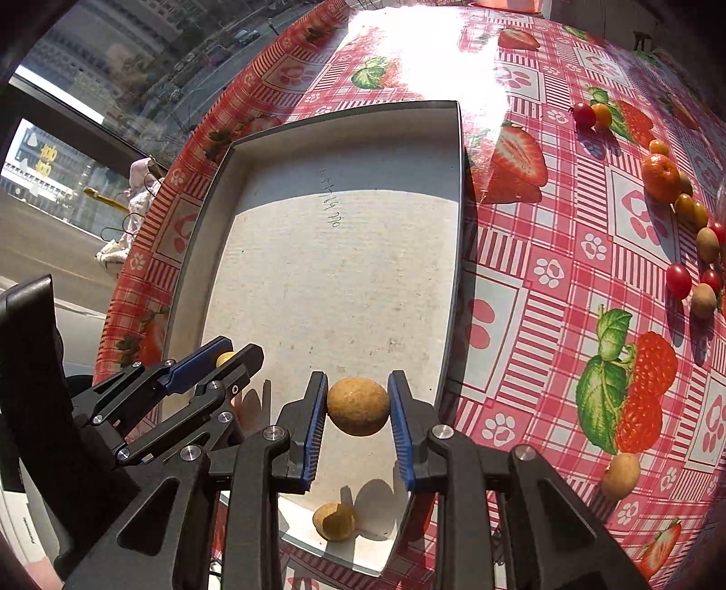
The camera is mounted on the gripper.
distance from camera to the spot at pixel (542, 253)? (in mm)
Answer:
137
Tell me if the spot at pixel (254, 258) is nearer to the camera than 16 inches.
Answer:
yes
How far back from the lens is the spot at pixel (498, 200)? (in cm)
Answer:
15
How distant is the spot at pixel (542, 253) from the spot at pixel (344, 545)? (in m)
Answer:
0.21
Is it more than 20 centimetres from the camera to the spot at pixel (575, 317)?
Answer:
no
